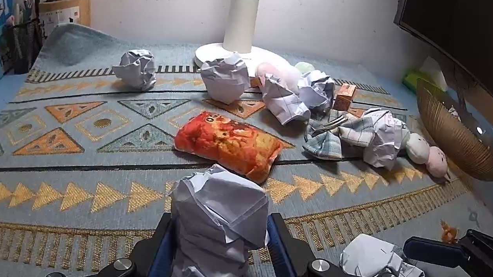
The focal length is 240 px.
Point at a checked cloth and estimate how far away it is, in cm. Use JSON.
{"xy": [336, 135], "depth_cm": 22.9}
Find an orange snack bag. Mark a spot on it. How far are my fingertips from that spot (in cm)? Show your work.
Where the fingertips would meet: pixel (219, 219), depth ~ 13.1 cm
Orange snack bag: pixel (228, 143), depth ~ 18.7 cm
Ahead = object depth - fingertip depth = 18.7 - 13.1 = 5.6 cm
Right of the fingertips ~ 0.7 cm
Down from the fingertips ~ -4.6 cm
Total distance = sqrt(ahead**2 + right**2 + down**2) = sqrt(5.6**2 + 0.7**2 + (-4.6)**2) = 7.3 cm
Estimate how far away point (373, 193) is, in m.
0.192
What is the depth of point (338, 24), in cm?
42.0
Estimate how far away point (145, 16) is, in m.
0.367
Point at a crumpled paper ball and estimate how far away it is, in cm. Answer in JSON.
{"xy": [219, 233], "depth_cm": 9.6}
